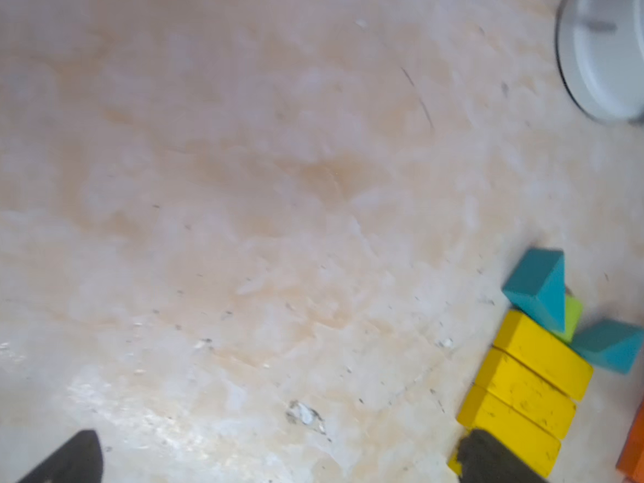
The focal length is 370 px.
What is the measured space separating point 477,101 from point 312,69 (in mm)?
131

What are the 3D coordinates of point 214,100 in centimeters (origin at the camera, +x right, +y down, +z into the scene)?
(-6.6, -8.0, 21.8)

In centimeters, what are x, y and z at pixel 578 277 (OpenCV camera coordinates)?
(21.2, 2.9, 34.0)

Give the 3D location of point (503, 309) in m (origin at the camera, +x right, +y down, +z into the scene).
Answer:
(0.139, 0.050, 0.310)

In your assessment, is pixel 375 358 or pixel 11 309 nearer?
pixel 11 309

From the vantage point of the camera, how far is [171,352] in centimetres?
21.3

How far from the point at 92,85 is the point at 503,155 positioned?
287 millimetres

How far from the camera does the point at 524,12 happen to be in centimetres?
30.7

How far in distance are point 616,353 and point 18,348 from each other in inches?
16.31

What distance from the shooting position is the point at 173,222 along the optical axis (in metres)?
0.210

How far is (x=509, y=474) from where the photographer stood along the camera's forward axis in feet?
0.269

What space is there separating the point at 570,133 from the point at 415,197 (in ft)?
0.506

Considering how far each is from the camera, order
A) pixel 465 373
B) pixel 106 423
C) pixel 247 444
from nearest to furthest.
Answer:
1. pixel 106 423
2. pixel 247 444
3. pixel 465 373

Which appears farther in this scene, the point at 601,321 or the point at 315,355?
the point at 601,321

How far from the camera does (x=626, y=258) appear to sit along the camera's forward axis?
0.361m

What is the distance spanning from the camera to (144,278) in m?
0.205

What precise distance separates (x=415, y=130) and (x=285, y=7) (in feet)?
0.382

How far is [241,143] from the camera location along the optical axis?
0.225 metres

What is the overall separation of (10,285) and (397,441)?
26.6 cm

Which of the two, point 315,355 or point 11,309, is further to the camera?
point 315,355

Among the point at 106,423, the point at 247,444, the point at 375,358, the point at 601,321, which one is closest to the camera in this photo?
the point at 106,423

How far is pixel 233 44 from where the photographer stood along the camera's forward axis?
0.221 meters

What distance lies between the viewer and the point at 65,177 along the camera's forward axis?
187 millimetres
